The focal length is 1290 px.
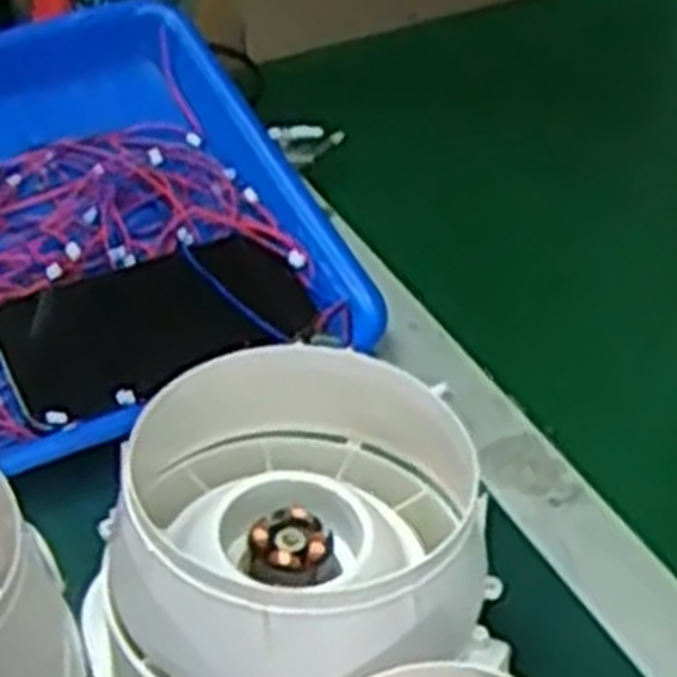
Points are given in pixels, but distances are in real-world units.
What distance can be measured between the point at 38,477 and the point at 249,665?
0.16 meters

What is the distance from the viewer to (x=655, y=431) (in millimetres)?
1169

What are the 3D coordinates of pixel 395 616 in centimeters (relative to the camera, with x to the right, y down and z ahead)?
(1.7, 8.3, 38.6)

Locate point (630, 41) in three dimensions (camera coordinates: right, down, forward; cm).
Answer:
(21.7, -22.3, 100.6)

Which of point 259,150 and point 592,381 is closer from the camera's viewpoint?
point 259,150

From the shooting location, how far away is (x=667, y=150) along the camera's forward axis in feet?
3.54

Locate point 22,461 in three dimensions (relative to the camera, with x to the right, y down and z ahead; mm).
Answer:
(-129, 51, 519)

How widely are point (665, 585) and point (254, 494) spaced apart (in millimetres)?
176

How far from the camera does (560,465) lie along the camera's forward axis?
552 mm

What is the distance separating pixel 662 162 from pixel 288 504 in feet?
2.39

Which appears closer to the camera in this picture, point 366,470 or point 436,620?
point 436,620

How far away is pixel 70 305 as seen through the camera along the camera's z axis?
0.60 meters

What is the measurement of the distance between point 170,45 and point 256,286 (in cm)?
14.5

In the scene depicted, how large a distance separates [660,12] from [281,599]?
0.74m

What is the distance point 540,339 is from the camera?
116.3cm

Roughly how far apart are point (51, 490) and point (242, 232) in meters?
0.18

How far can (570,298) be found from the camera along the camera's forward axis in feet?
3.77

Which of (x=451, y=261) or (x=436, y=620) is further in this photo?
(x=451, y=261)

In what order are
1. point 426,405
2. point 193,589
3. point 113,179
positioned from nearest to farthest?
point 193,589
point 426,405
point 113,179

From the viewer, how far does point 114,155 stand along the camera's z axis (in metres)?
0.64

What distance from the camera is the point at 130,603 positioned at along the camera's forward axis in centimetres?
41.6

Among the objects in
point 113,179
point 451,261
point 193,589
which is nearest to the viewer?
point 193,589

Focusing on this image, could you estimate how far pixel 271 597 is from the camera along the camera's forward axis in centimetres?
37.7
